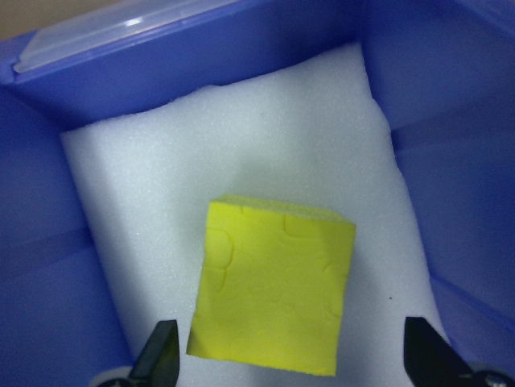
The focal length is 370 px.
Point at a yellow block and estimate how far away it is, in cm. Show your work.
Pixel: (274, 291)
Edge pixels: (201, 274), (344, 295)
Size in pixels = √((344 − 201)² + (295 − 274)²) = 145 px
Real size ≈ 6.0 cm
Distance = focal length × real size ÷ size in pixels = 370 × 6.0 ÷ 145 = 15.3 cm
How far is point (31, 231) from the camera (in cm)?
16.4
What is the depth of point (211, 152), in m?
0.216
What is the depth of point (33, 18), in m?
0.242
